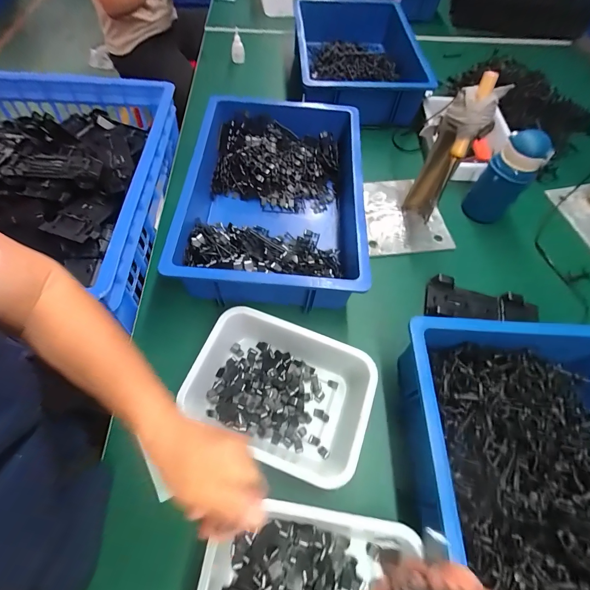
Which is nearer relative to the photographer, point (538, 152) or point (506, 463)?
point (506, 463)

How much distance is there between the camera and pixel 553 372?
0.495 m

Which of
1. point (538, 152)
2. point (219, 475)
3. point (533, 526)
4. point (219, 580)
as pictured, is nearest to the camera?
point (219, 475)

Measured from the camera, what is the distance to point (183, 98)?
143.5cm

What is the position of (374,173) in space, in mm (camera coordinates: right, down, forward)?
(222, -337, 897)

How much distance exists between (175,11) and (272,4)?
604 mm

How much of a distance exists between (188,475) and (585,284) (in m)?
0.769

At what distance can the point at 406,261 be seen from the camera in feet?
2.177

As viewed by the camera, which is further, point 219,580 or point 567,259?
point 567,259

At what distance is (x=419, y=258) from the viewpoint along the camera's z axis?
26.08 inches

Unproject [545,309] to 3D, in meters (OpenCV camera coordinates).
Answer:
(0.495, 0.029, 0.648)

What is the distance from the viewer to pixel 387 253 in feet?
2.102

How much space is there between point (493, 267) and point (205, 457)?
0.678 metres

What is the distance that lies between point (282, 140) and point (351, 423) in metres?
0.598

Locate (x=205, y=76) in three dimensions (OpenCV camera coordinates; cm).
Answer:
(-34.0, -83.1, 120.6)

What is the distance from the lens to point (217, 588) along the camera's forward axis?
1.369 ft

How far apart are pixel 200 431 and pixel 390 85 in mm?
817

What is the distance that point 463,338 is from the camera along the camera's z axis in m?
0.469

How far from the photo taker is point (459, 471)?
0.375 meters

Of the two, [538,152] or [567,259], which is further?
[567,259]

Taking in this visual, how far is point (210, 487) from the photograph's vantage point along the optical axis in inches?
9.79

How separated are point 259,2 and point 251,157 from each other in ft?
2.885

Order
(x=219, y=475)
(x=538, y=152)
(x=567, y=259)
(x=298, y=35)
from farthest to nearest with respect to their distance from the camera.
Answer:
(x=298, y=35) > (x=567, y=259) > (x=538, y=152) > (x=219, y=475)
